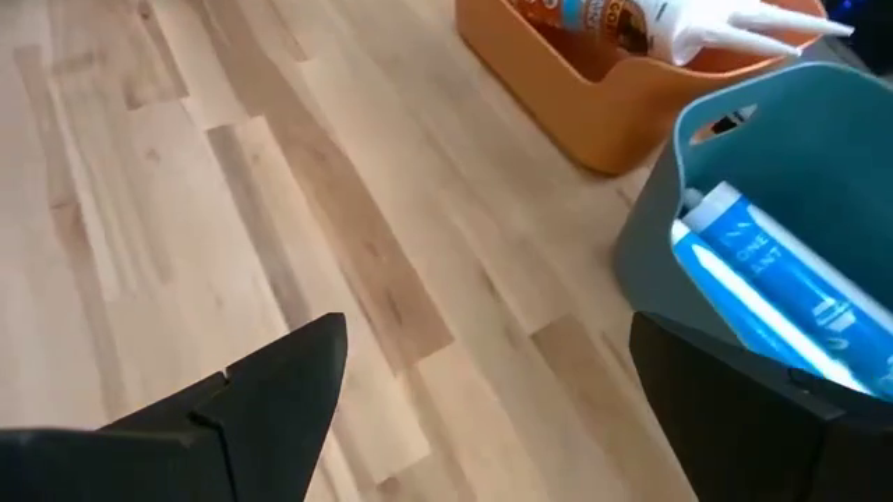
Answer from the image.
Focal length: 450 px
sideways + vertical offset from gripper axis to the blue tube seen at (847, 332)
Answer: right 23.9 centimeters, then down 9.1 centimeters
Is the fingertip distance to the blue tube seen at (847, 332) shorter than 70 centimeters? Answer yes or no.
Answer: yes
